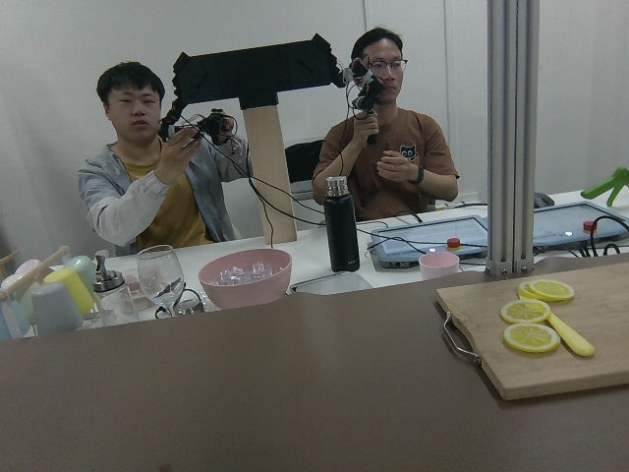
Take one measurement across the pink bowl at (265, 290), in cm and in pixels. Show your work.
True span ~ 17.3 cm
Opposite edges: (202, 284), (290, 271)
Span in the image = sqrt((290 - 202)**2 + (284 - 271)**2) = 89 px
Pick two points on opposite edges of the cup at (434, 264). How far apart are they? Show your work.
True span ~ 8.1 cm
Opposite edges: (419, 268), (458, 260)
Span in the image = sqrt((458 - 419)**2 + (268 - 260)**2) = 40 px
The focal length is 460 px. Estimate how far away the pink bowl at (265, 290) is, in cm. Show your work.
Distance from the camera = focal length * true span / span in the image = 460 * 17.3 / 89 = 89.4 cm
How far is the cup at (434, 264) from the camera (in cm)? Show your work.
Distance from the camera = focal length * true span / span in the image = 460 * 8.1 / 40 = 93.2 cm
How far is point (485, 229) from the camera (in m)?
1.146
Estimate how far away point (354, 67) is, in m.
1.303
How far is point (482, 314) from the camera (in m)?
0.605
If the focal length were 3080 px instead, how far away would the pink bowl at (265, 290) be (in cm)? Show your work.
Distance from the camera = focal length * true span / span in the image = 3080 * 17.3 / 89 = 598.7 cm
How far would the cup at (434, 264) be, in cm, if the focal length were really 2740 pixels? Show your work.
Distance from the camera = focal length * true span / span in the image = 2740 * 8.1 / 40 = 554.9 cm
